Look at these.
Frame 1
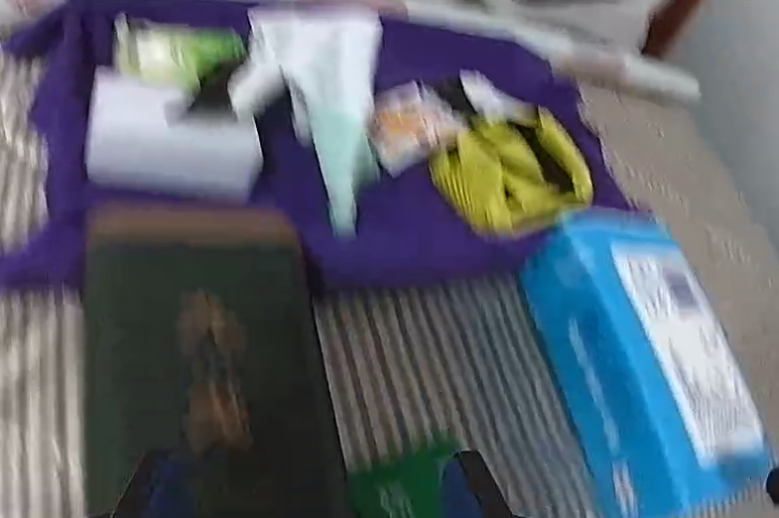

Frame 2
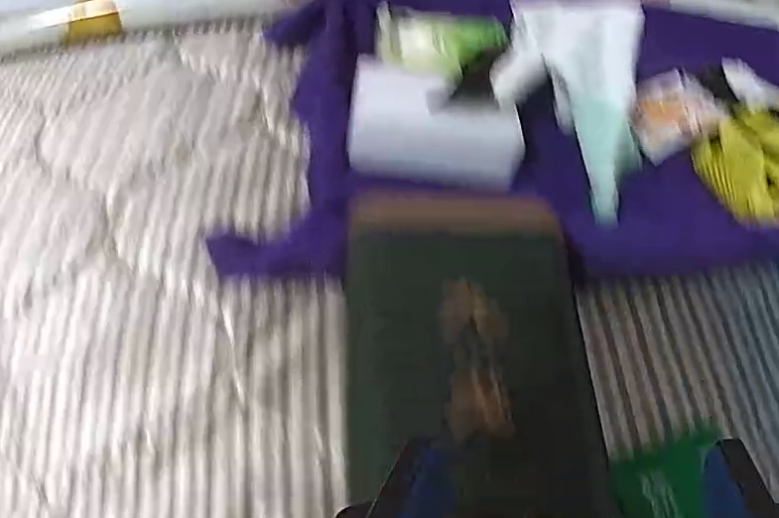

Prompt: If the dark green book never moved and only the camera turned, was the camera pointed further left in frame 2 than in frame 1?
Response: yes

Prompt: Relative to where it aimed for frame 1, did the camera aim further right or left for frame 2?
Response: left

